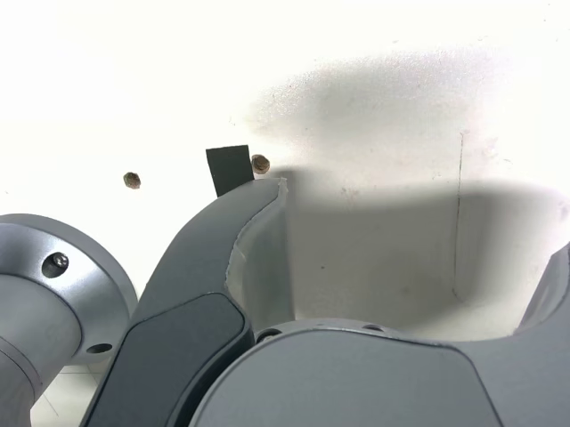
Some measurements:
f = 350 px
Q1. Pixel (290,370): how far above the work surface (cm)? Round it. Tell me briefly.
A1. Its height is 11 centimetres.

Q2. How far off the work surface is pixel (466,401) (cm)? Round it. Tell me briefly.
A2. It's 12 centimetres up.

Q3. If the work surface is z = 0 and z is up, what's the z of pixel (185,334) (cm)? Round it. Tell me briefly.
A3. Its height is 10 centimetres.

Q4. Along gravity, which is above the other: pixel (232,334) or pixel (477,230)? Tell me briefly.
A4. It's pixel (232,334).

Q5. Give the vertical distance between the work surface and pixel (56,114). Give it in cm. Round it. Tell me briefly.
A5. Its height is 0 centimetres.

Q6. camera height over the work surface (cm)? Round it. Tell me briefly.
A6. The camera is at 15 centimetres.

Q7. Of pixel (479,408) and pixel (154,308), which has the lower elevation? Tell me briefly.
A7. Pixel (154,308) is lower.

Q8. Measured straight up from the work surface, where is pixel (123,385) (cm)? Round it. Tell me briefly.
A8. Its height is 11 centimetres.

